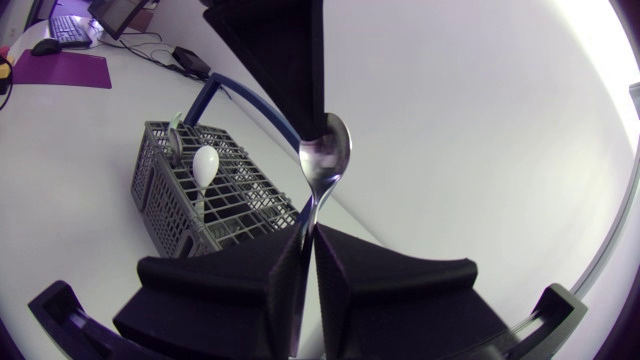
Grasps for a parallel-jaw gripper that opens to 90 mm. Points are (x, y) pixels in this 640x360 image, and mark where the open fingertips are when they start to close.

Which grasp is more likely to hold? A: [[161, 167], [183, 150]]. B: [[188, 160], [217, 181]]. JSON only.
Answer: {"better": "A", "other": "misses"}

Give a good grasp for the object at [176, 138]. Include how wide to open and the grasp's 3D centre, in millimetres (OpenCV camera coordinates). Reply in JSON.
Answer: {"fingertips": [[156, 145], [184, 166]], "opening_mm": 40, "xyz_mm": [-142, -13, 198]}

